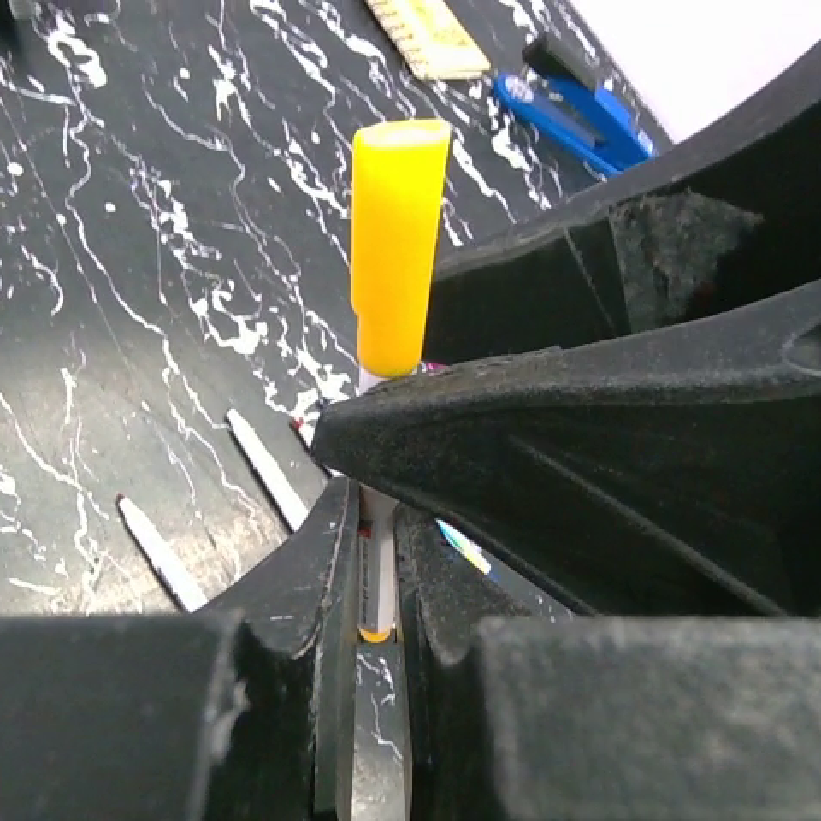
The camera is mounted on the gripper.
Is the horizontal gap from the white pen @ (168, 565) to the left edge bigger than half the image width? no
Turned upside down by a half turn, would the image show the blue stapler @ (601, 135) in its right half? no
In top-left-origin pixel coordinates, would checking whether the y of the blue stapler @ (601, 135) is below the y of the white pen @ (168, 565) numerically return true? yes
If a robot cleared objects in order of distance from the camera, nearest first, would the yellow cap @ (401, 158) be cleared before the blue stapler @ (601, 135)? yes
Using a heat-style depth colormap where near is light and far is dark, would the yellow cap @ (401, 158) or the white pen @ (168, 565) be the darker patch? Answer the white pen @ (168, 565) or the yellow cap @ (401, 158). the white pen
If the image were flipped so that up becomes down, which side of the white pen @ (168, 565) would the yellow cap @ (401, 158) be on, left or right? right
